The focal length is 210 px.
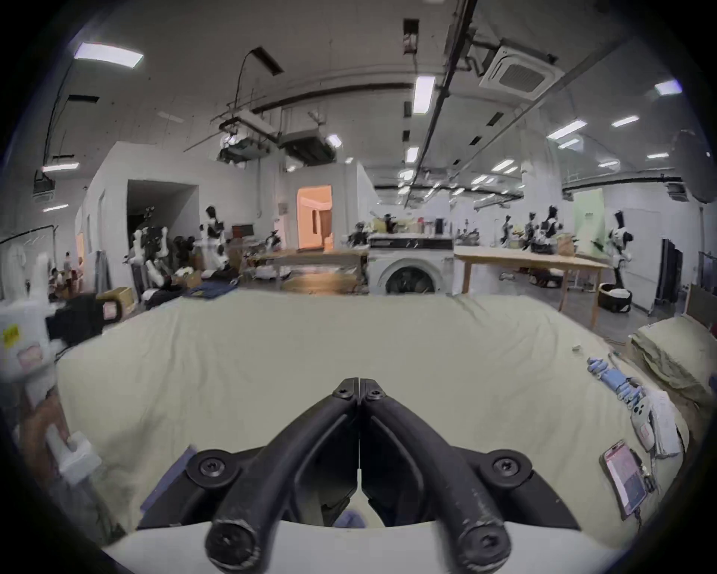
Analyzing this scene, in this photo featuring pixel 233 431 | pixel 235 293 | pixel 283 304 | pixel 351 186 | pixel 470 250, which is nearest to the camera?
pixel 233 431

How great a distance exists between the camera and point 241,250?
4.376 metres

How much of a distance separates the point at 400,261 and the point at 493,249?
0.979m

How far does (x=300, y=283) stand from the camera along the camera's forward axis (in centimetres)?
194.1

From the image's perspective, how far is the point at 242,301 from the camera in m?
0.956

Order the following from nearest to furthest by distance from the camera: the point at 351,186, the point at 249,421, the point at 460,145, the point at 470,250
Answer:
the point at 249,421 < the point at 470,250 < the point at 351,186 < the point at 460,145

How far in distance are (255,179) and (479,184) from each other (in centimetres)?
835.9

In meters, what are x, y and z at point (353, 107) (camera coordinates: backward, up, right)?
(-5.340, 5.900, -0.149)

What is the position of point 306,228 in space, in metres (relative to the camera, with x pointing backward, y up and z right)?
(-6.855, 1.987, -1.765)

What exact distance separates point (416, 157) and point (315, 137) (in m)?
4.215

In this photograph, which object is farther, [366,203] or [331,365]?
[366,203]

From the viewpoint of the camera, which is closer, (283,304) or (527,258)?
(283,304)

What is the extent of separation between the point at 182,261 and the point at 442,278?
485.8 centimetres

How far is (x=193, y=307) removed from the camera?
822 mm

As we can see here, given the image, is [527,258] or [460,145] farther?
[460,145]

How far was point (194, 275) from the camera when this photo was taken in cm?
265.3

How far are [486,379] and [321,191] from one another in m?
7.051

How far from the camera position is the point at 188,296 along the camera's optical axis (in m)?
0.955

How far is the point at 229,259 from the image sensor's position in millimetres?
4293

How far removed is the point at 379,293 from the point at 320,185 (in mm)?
5760

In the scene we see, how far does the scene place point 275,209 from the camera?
5800 mm

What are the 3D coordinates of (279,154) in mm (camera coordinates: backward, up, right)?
(-5566, 4171, -2471)

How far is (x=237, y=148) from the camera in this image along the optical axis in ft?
14.142
